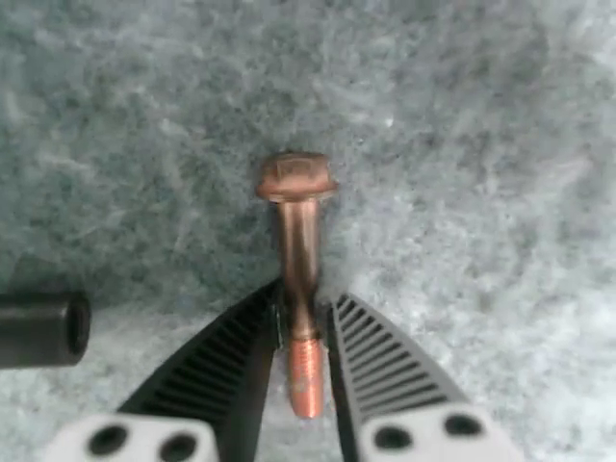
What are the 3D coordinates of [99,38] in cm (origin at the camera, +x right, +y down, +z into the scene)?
(-4.9, -4.5, 10.2)

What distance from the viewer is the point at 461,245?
4.94 inches

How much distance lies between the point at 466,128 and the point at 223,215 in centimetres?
7.0

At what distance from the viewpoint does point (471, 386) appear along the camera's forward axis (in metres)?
0.14

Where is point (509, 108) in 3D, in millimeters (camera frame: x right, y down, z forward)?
(55, -34, 120)

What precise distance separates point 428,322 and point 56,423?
108mm

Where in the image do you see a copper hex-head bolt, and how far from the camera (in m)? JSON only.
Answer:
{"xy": [298, 236], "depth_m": 0.110}

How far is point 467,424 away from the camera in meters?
0.07

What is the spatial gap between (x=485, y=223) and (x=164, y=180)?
9.0cm

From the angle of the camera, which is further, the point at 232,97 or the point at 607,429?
the point at 607,429

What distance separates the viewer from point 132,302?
0.12 metres

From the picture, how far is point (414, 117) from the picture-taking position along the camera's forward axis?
11.7 centimetres

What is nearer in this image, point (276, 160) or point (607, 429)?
point (276, 160)

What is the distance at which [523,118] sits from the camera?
0.396ft

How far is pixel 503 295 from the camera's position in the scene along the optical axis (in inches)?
5.13

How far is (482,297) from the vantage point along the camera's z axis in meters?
0.13

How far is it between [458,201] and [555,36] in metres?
0.05
